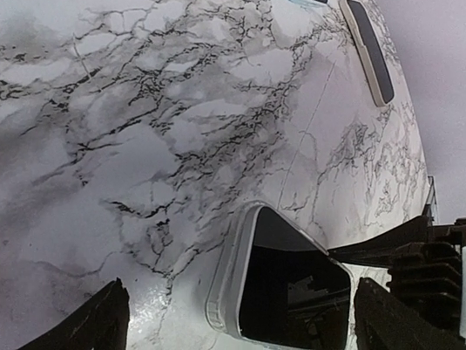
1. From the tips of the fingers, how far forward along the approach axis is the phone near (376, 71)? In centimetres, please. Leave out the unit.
29.1
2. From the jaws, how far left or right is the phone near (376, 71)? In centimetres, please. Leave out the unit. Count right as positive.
17.7
